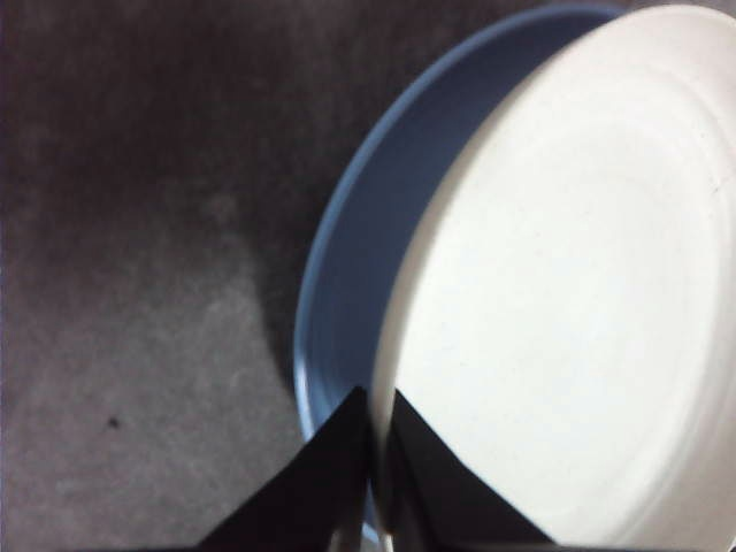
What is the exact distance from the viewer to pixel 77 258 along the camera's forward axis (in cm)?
13.6

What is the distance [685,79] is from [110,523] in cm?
21.1

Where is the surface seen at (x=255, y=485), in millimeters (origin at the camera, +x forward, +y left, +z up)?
(179, 41, -72)

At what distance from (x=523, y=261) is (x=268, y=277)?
76 millimetres

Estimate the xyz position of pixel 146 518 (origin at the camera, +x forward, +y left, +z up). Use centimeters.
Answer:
(16.3, 7.2, -7.5)

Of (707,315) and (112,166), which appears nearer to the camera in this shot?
(112,166)

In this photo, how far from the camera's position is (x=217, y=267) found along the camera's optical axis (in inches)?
6.04

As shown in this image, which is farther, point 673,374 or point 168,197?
point 673,374

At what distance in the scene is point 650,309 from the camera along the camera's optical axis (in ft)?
0.588

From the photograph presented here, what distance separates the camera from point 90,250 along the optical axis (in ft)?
0.449

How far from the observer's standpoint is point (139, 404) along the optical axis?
15.3cm

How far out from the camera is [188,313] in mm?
153

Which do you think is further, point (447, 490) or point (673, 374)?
point (673, 374)

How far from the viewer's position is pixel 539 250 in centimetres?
13.7

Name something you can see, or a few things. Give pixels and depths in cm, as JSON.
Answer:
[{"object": "white plate", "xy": [564, 298], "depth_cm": 14.8}, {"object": "blue plate", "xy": [345, 266], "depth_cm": 16.0}]

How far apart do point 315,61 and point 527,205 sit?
0.242 feet

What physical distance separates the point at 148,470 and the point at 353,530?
9.2 cm

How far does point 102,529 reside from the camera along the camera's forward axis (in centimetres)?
15.8
